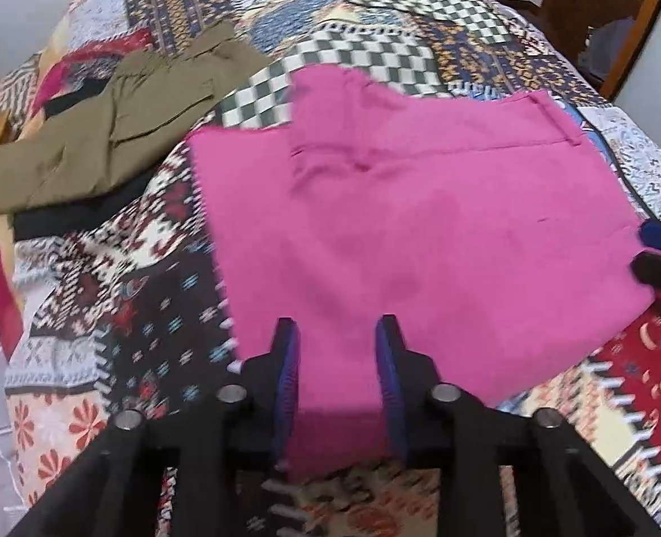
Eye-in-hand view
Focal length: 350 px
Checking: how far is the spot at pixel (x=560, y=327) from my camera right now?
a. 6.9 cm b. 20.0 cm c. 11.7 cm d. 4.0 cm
c. 11.7 cm
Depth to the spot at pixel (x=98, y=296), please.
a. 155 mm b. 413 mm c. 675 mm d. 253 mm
d. 253 mm
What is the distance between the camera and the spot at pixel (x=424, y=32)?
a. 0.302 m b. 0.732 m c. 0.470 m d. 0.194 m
a. 0.302 m
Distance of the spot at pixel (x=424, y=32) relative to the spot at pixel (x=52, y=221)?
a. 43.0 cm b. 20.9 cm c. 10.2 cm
a. 43.0 cm
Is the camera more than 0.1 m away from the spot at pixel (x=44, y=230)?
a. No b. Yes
b. Yes
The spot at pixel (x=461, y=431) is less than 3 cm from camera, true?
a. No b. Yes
a. No
